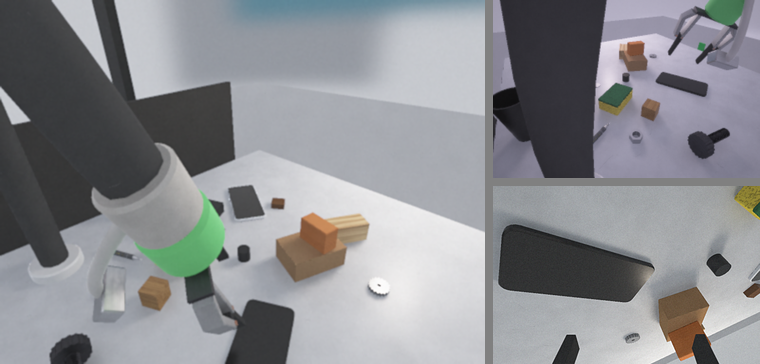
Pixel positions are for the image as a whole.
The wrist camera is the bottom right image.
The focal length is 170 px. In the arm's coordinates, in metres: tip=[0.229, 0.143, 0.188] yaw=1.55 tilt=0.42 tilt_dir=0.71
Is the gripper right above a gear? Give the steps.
Gear: pixel (632, 338)
Going straight down, the gripper lands at: (609, 256)
Error right in the picture: about 0.022 m
Error up in the picture: about -0.240 m
Picture right, in the arm's axes = (cos(yaw), sin(yaw)) = (cos(1.55), sin(1.55)) = (0.021, 1.000)
Picture up, in the arm's axes = (-sin(yaw), cos(yaw)) = (-1.000, 0.021)
Move = error right * picture right + error up * picture up = 0.022 * (0.021, 1.000) + (-0.240) * (-1.000, 0.021) = (0.240, 0.017) m
Target = tip + move = (0.229, 0.143) + (0.240, 0.017) = (0.469, 0.160) m
Length of the move = sqrt(0.240^2 + 0.017^2) = 0.241 m
Lined up (within 0.02 m)? 0.241 >= 0.02, so no
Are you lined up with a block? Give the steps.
Block: pixel (686, 339)
Going straight down, the gripper lands at: (609, 256)
Error right in the picture: about 0.104 m
Error up in the picture: about -0.168 m
Picture right, in the arm's axes = (cos(yaw), sin(yaw)) = (cos(1.55), sin(1.55)) = (0.021, 1.000)
Picture up, in the arm's axes = (-sin(yaw), cos(yaw)) = (-1.000, 0.021)
Move = error right * picture right + error up * picture up = 0.104 * (0.021, 1.000) + (-0.168) * (-1.000, 0.021) = (0.170, 0.100) m
Target = tip + move = (0.229, 0.143) + (0.170, 0.100) = (0.399, 0.243) m
Length of the move = sqrt(0.170^2 + 0.100^2) = 0.197 m
Lined up (within 0.02 m)? 0.197 >= 0.02, so no
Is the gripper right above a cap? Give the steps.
Cap: pixel (719, 264)
Going straight down, the gripper lands at: (609, 256)
Error right in the picture: about 0.148 m
Error up in the picture: about -0.043 m
Picture right, in the arm's axes = (cos(yaw), sin(yaw)) = (cos(1.55), sin(1.55)) = (0.021, 1.000)
Picture up, in the arm's axes = (-sin(yaw), cos(yaw)) = (-1.000, 0.021)
Move = error right * picture right + error up * picture up = 0.148 * (0.021, 1.000) + (-0.043) * (-1.000, 0.021) = (0.046, 0.147) m
Target = tip + move = (0.229, 0.143) + (0.046, 0.147) = (0.275, 0.290) m
Length of the move = sqrt(0.046^2 + 0.147^2) = 0.154 m
Lined up (within 0.02 m)? 0.154 >= 0.02, so no
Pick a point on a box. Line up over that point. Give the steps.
Box: pixel (681, 310)
Going straight down, the gripper lands at: (609, 256)
Error right in the picture: about 0.099 m
Error up in the picture: about -0.118 m
Picture right, in the arm's axes = (cos(yaw), sin(yaw)) = (cos(1.55), sin(1.55)) = (0.021, 1.000)
Picture up, in the arm's axes = (-sin(yaw), cos(yaw)) = (-1.000, 0.021)
Move = error right * picture right + error up * picture up = 0.099 * (0.021, 1.000) + (-0.118) * (-1.000, 0.021) = (0.120, 0.097) m
Target = tip + move = (0.229, 0.143) + (0.120, 0.097) = (0.349, 0.240) m
Length of the move = sqrt(0.120^2 + 0.097^2) = 0.154 m
Lined up before the move (within 0.02 m)? 0.154 >= 0.02, so no
